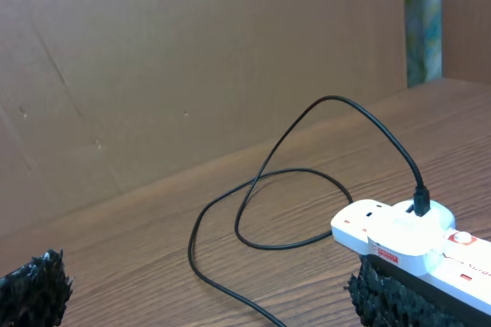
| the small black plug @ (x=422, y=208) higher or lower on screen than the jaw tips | higher |
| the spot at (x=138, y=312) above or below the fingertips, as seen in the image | below |
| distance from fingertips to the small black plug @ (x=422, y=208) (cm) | 22.6 |
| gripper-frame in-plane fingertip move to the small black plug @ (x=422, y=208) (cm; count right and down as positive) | (16.9, 6.4) |
